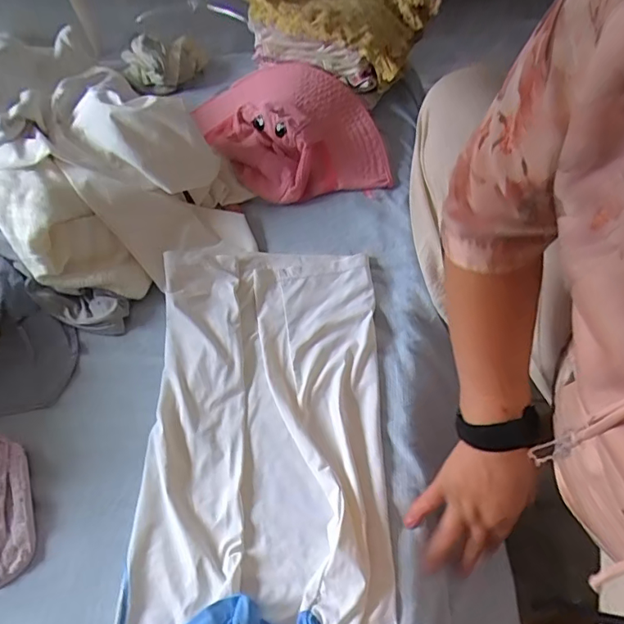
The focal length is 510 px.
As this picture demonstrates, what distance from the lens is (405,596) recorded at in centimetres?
46.6

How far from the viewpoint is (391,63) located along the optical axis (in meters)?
0.73

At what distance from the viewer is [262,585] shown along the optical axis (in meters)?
0.48

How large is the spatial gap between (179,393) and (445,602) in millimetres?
343

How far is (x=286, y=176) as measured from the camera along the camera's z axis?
27.35 inches

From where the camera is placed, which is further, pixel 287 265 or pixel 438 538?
pixel 287 265

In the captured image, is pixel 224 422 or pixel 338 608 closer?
pixel 338 608

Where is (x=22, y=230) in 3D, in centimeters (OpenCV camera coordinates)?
(-33.2, -9.3, 58.8)

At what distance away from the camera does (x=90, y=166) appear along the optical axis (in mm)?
619

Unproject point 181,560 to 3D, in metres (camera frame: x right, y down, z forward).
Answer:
(-0.126, 0.241, 0.497)

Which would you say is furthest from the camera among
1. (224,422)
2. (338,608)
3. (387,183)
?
(387,183)

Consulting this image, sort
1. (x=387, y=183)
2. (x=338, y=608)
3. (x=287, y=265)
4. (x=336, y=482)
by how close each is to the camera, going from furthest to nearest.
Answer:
(x=387, y=183)
(x=287, y=265)
(x=336, y=482)
(x=338, y=608)

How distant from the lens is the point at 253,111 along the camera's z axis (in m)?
0.73

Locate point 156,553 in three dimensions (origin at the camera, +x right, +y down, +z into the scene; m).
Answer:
(-0.154, 0.238, 0.507)

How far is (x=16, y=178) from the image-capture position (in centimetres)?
60.8

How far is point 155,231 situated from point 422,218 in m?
0.31

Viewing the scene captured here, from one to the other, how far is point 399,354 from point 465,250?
23.1cm

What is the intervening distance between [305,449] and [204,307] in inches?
8.42

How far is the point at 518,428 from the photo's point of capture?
1.376 feet

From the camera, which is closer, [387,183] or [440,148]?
[440,148]

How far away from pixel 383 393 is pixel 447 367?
0.318 ft

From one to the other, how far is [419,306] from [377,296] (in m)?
0.05

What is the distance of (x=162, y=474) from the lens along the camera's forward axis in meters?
0.54
